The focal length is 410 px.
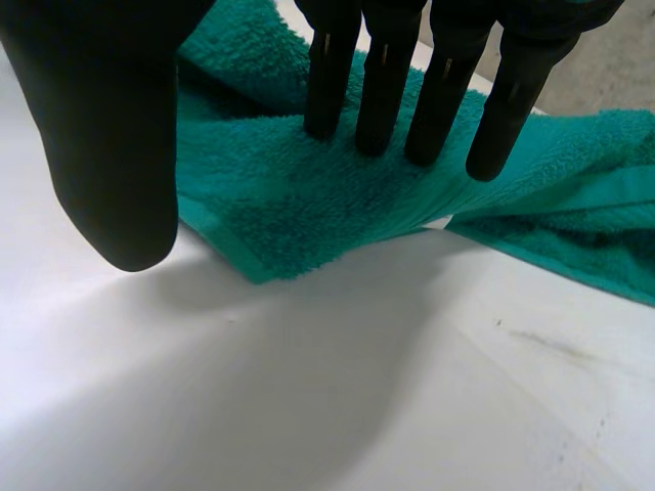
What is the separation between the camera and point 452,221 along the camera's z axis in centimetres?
20.9

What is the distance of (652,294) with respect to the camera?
0.203 meters

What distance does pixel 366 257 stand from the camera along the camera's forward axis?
0.179 m

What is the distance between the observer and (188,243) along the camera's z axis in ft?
0.532

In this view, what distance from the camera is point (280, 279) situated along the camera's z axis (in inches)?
6.32
